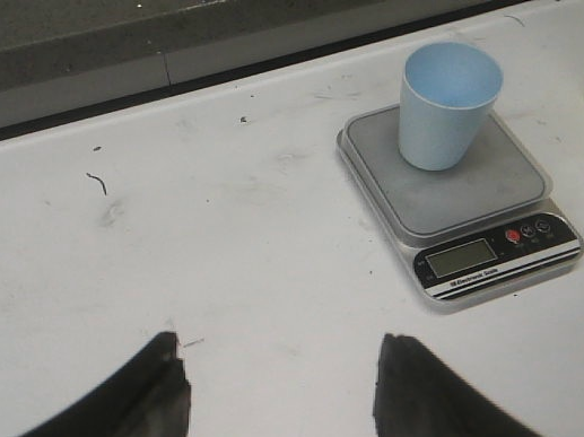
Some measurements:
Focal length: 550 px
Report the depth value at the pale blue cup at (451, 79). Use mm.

Looks like 459 millimetres.

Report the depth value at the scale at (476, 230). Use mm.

Looks like 461 millimetres.

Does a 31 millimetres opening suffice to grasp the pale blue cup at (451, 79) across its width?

No.

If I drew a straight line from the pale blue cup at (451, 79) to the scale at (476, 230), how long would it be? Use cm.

Roughly 12.7 centimetres in a straight line.

